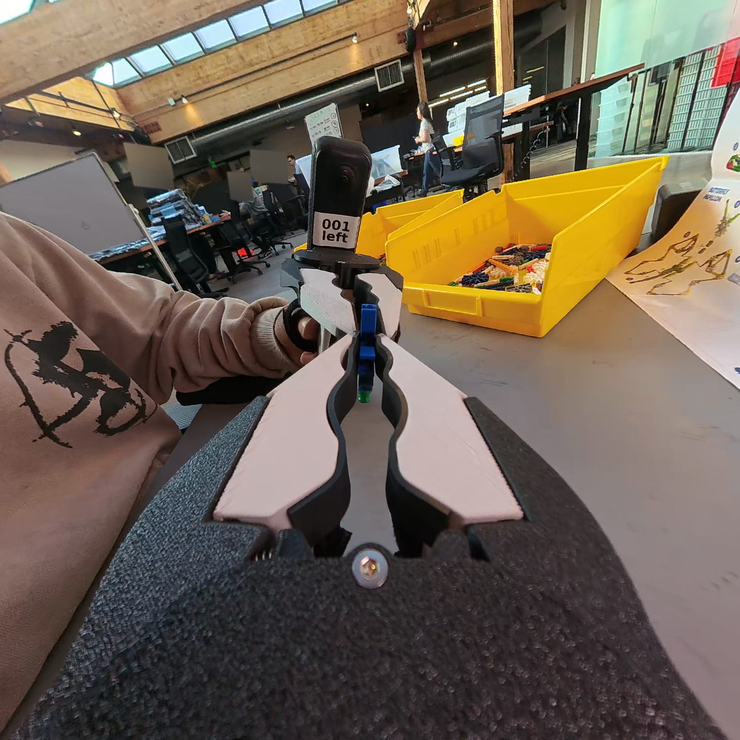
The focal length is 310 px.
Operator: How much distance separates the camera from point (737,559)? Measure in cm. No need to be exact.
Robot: 14
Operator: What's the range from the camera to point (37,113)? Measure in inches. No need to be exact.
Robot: 176
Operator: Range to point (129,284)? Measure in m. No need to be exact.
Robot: 0.38
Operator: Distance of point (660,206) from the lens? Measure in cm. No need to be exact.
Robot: 39
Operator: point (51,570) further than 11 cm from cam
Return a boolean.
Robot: true
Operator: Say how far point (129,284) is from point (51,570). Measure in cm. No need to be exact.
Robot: 31
